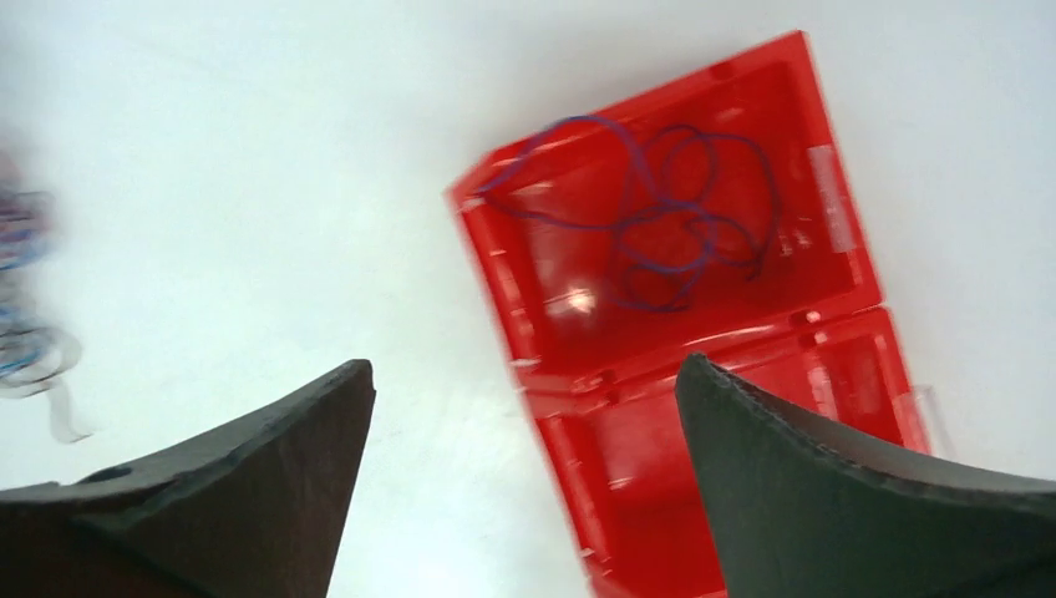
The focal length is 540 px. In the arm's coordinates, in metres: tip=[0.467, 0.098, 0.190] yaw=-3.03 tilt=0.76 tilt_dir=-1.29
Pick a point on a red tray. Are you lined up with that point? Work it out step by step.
Red tray: pixel (643, 446)
Going straight down, the gripper lands at: (569, 290)
Gap right in the image: about 0.046 m
Gap up in the image: about -0.095 m
Image right, in the arm's axes = (cos(yaw), sin(yaw)) = (cos(-3.03), sin(-3.03)) = (-0.994, -0.111)
Image up, in the arm's axes = (-sin(yaw), cos(yaw)) = (0.111, -0.994)
Move = gap right * image right + gap up * image up = 0.046 * (-0.994, -0.111) + (-0.095) * (0.111, -0.994) = (-0.056, 0.089) m
Target = tip + move = (0.467, 0.098) + (-0.056, 0.089) = (0.411, 0.187) m
Length of the move = sqrt((-0.056)^2 + 0.089^2) = 0.105 m
Lined up (within 0.02 m)? 0.105 >= 0.02, so no
